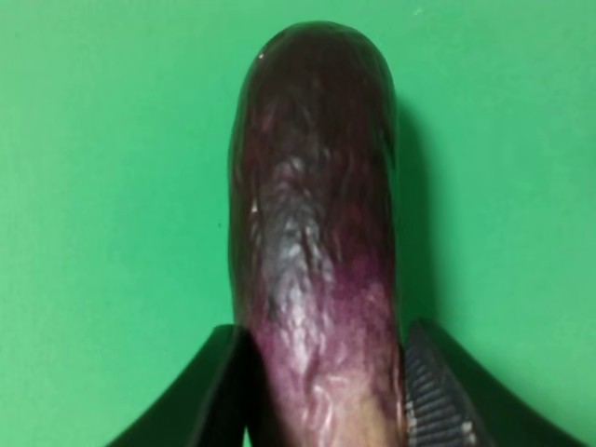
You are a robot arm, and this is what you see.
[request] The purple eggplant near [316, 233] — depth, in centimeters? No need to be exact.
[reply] I'd say 10 cm.
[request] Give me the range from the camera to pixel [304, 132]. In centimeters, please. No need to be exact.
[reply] About 11 cm.
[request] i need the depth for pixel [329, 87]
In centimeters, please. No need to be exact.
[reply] Depth: 11 cm.
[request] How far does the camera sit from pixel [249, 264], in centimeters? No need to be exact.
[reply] I'd say 11 cm.
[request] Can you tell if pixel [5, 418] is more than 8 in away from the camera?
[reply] no
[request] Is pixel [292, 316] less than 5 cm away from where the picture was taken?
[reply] no
